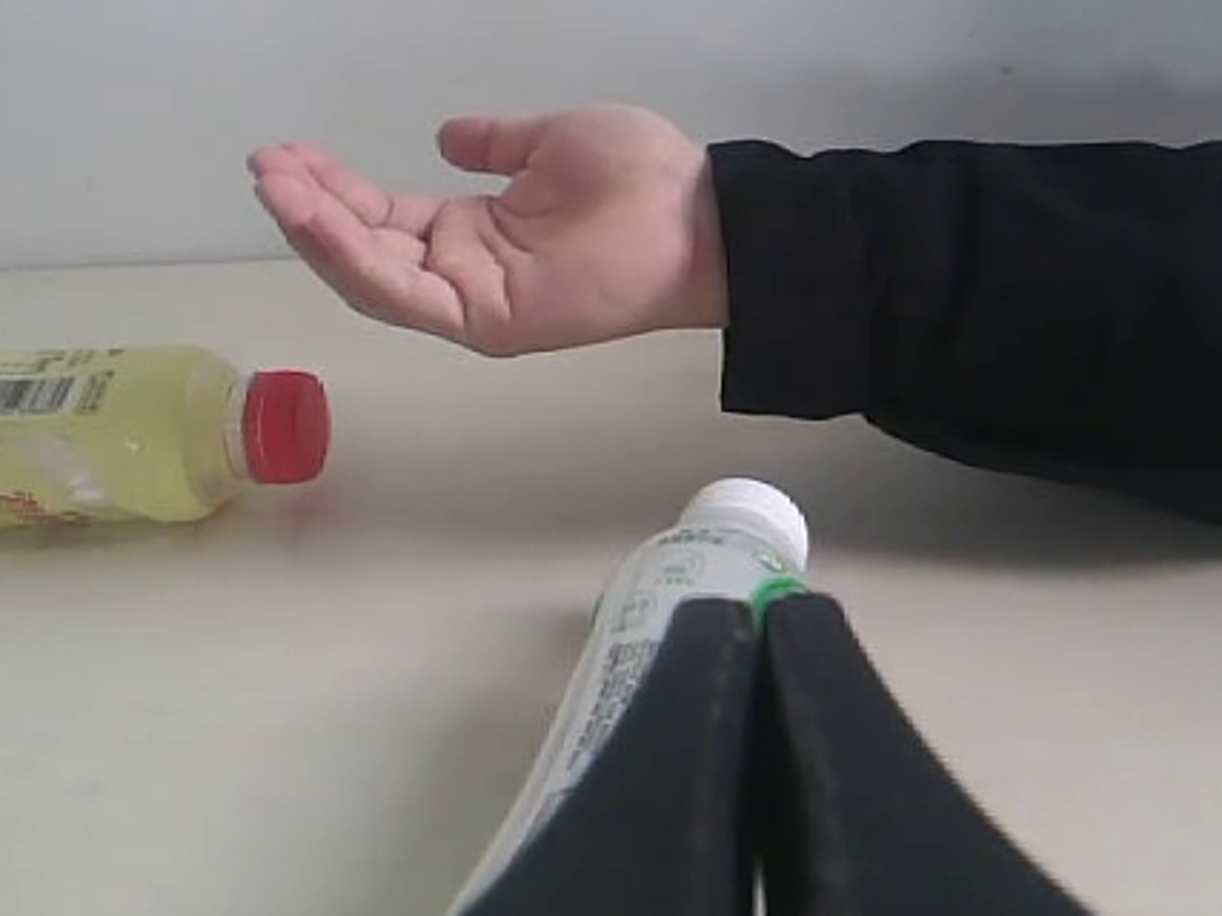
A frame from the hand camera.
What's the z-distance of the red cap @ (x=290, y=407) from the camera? approximately 0.50 metres
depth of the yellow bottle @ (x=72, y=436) approximately 0.48 metres
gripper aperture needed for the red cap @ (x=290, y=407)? approximately 0.03 metres
